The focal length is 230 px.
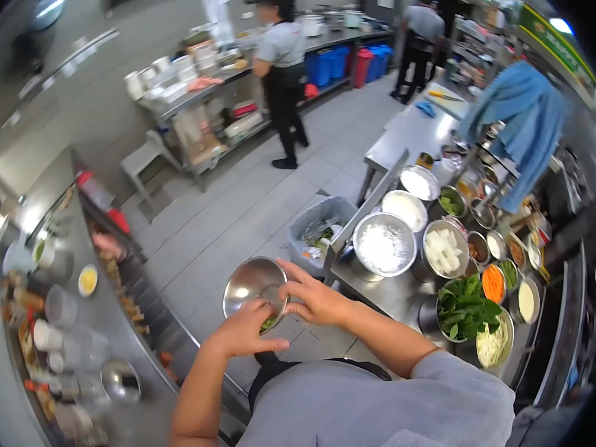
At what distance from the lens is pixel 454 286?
1.530 feet

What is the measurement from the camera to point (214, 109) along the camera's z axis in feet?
6.112

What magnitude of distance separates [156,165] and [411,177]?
214.6cm

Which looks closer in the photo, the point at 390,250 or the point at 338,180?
the point at 390,250

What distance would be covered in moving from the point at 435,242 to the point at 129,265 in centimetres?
168.5

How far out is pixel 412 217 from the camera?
2.259 ft

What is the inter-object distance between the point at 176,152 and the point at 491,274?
2171mm

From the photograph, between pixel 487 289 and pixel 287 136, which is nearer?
pixel 487 289

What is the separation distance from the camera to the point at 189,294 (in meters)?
1.453

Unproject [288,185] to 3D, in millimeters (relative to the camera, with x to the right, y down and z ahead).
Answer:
(-76, -327, 1956)

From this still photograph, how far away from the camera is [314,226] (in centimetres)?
128.9

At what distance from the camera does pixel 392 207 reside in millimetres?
674

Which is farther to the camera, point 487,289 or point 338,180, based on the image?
point 338,180

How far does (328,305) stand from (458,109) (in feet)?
5.578

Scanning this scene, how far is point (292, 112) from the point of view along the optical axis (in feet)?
5.721

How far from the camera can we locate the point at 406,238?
591 mm

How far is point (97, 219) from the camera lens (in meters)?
0.942

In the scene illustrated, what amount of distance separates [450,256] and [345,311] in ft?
1.353

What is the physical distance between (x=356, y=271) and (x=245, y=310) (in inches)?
15.06

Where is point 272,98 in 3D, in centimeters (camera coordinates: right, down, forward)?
(-18.6, -99.0, 161.2)

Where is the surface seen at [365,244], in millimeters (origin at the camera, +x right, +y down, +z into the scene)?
(189, 57, 618)
